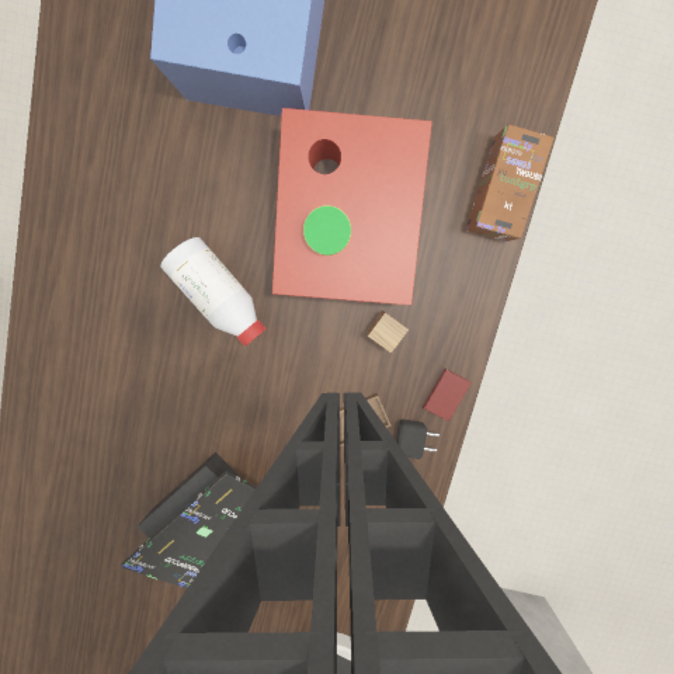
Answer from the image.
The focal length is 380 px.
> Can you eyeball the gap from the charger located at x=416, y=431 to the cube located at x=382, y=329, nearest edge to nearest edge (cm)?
8.7 cm
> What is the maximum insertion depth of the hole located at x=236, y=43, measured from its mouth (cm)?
1.8 cm
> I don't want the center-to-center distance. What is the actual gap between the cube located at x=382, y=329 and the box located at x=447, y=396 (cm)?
6.8 cm
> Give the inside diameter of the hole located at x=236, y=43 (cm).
1.6 cm
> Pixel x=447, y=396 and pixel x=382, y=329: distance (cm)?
11.6 cm
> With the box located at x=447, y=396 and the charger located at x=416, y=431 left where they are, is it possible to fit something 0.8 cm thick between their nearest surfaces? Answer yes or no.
Yes
